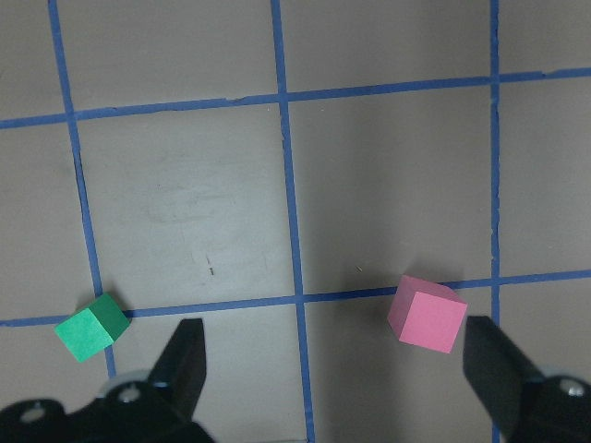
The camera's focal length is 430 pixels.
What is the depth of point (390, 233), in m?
0.509
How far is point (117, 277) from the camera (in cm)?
51.7
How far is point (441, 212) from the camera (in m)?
0.504
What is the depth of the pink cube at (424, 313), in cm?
47.8
